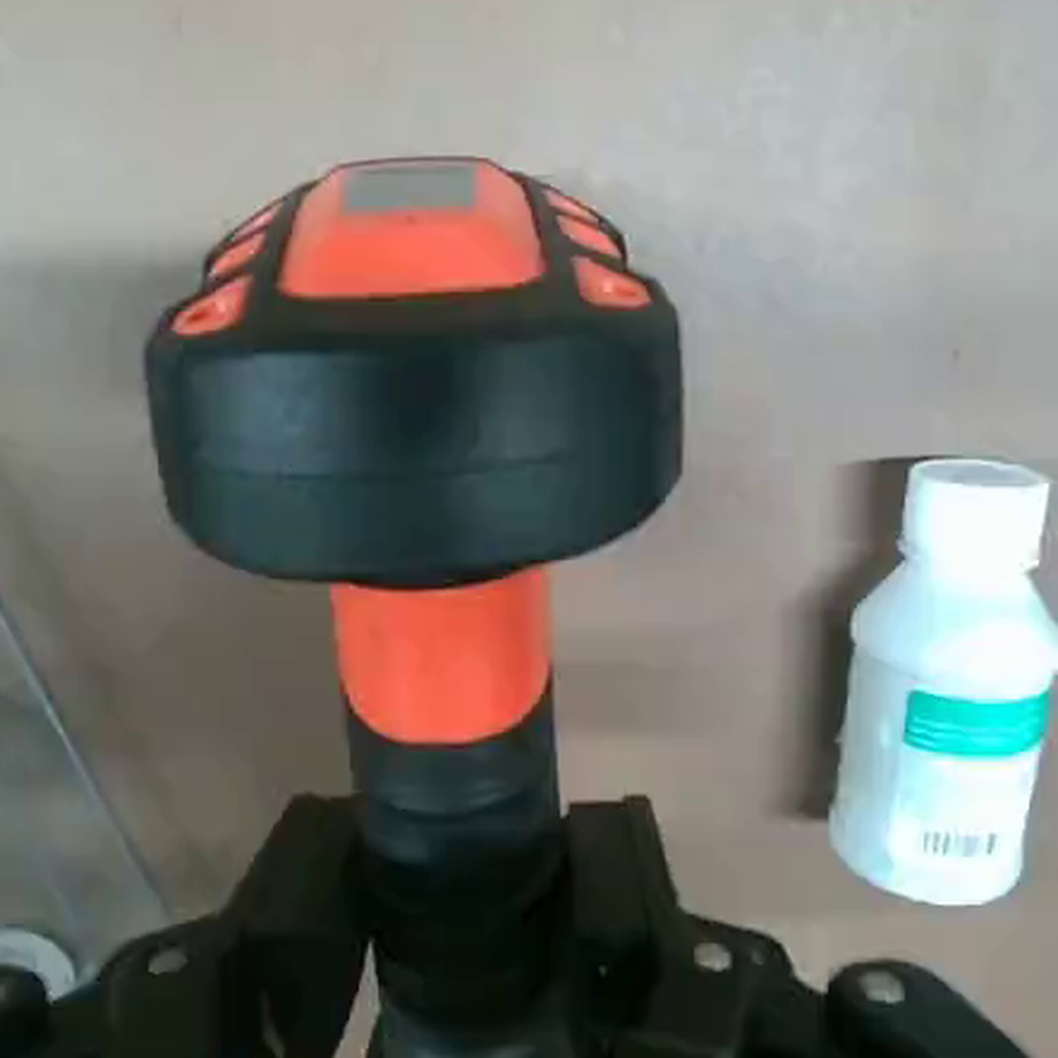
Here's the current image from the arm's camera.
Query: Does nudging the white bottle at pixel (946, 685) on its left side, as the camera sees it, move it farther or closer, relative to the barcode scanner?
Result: farther
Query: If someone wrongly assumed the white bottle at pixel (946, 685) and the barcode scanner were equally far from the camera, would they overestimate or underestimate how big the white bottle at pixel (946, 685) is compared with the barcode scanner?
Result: underestimate
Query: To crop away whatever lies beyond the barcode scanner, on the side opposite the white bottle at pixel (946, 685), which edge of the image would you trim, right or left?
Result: left
